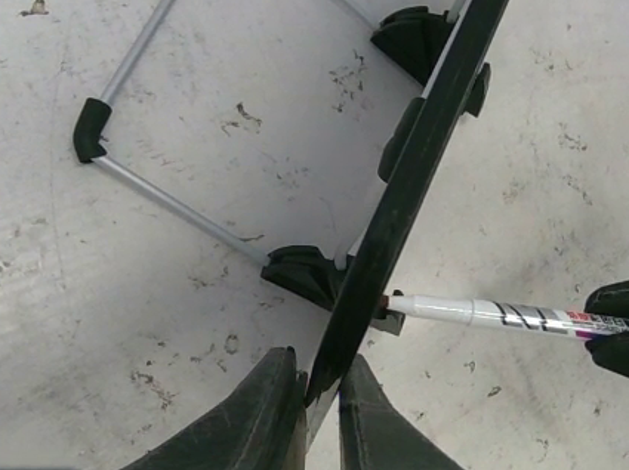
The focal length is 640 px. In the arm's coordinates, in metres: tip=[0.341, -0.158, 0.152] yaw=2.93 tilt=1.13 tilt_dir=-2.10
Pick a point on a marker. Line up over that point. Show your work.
Marker: pixel (472, 312)
Spot straight below the gripper: (145, 371)
Error right in the image ≈ 0.080 m
Error up in the image ≈ 0.020 m
Image right, in the arm's axes = (cos(yaw), sin(yaw)) = (cos(2.93), sin(2.93)) = (-0.978, 0.210)
Image up, in the arm's axes = (-sin(yaw), cos(yaw)) = (-0.210, -0.978)
Move = error right × image right + error up × image up = 0.080 × (-0.978, 0.210) + 0.020 × (-0.210, -0.978) = (-0.082, -0.003) m
Target = tip + move = (0.341, -0.158) + (-0.082, -0.003) = (0.259, -0.161) m
Distance to move = √((-0.082)² + (-0.003)²) = 0.082 m
Lined up before moving (within 0.02 m)? 0.082 ≥ 0.02, so no
